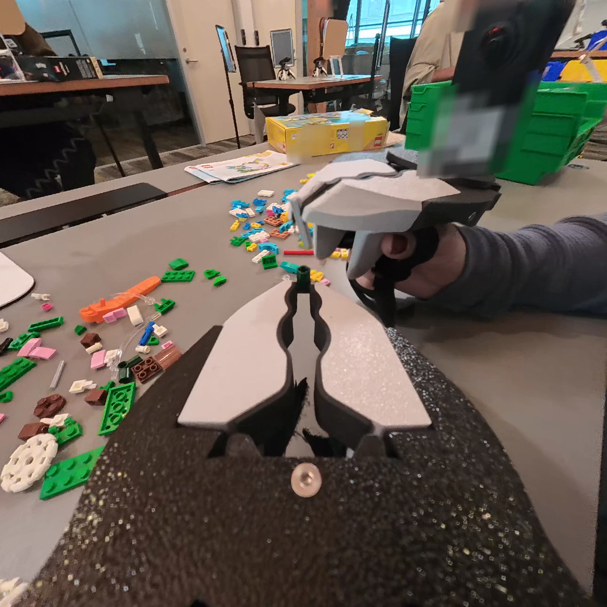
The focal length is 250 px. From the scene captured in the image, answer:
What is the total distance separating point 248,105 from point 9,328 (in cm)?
370.3

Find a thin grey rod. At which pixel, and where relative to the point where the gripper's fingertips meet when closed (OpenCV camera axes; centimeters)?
[301,226], offset (-0.1, -2.7, -2.2)

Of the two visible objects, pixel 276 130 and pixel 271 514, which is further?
pixel 276 130

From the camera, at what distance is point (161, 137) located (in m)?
3.455

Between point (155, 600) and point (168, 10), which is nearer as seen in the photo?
point (155, 600)

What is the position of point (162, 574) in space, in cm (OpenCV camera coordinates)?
(-2.1, 4.1, 3.9)

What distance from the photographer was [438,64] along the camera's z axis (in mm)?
1619

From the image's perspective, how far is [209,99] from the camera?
354.6 centimetres

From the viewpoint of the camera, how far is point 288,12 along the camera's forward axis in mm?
3814

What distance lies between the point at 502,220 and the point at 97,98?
1755 millimetres

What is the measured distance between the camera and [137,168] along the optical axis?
3009 mm

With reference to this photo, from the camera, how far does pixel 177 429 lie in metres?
0.062

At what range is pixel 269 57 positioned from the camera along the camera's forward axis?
9.998 ft

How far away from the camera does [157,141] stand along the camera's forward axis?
11.336 ft

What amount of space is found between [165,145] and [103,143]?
70.8cm

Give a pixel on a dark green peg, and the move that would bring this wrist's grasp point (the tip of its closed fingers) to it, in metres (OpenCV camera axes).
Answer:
[303, 274], offset (-0.001, -0.005, -0.014)

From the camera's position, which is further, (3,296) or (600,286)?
(3,296)

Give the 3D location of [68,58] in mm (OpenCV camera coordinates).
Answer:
(-1007, -1050, 1092)

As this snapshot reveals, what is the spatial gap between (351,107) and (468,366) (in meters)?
3.546
